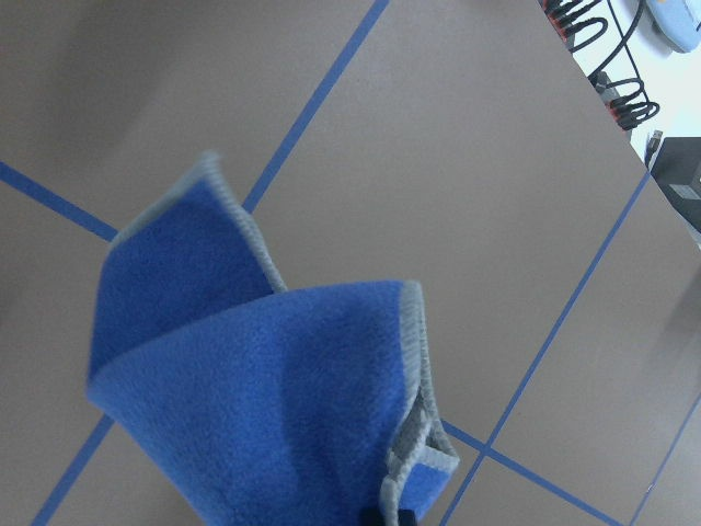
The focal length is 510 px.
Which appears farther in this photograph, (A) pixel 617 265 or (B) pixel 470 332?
(A) pixel 617 265

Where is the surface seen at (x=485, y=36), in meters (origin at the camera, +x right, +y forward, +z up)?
(0.129, 0.486, 0.219)

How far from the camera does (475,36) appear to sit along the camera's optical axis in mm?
481

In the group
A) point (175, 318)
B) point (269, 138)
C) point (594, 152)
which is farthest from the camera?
point (594, 152)

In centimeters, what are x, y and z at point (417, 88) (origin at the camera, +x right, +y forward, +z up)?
(6.1, 46.2, 16.1)

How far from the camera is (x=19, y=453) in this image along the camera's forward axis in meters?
0.363

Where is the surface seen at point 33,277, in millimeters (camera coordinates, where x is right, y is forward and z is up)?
(-216, 345, -8)

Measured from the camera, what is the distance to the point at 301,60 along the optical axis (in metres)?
0.404

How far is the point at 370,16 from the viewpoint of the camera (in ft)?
1.394

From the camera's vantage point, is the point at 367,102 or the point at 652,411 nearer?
the point at 367,102

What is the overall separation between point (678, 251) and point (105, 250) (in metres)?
0.743

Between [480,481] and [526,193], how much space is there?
0.349m

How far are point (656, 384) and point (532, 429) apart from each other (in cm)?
27.0

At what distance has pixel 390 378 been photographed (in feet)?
0.549

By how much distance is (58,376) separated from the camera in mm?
365

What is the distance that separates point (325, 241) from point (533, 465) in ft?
1.452

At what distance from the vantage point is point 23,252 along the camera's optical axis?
13.35 inches

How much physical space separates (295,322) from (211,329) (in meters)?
0.031

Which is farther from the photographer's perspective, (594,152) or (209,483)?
(594,152)

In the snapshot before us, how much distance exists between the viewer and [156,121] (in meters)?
0.362

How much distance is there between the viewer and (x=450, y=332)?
1.788 feet

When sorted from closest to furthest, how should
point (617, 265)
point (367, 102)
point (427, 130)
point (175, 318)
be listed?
point (175, 318), point (367, 102), point (427, 130), point (617, 265)

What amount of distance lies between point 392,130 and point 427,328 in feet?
0.664
